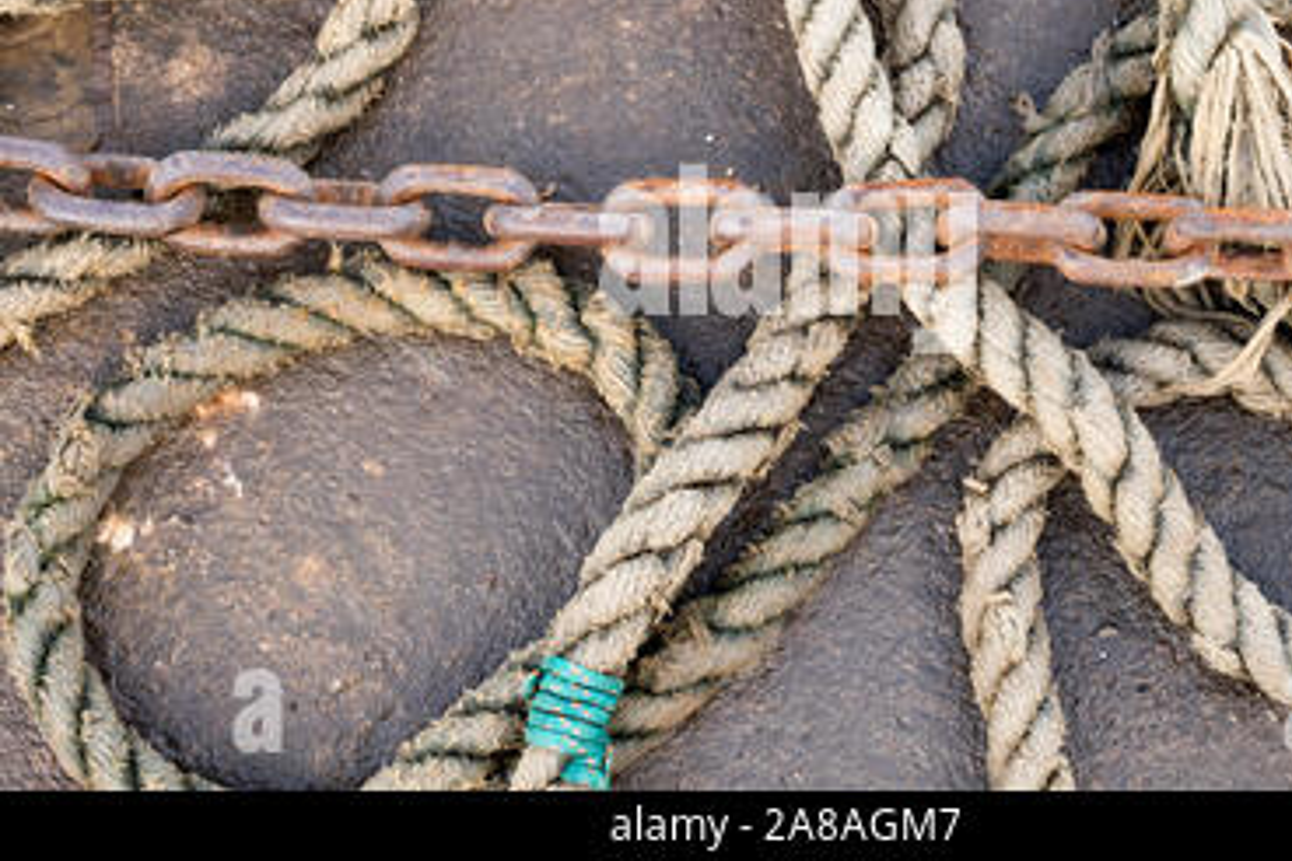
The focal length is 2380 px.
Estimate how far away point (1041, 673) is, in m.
0.836
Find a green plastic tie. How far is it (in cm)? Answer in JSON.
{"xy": [572, 719], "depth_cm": 80.9}
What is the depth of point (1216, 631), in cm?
83.3
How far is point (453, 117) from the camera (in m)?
0.893
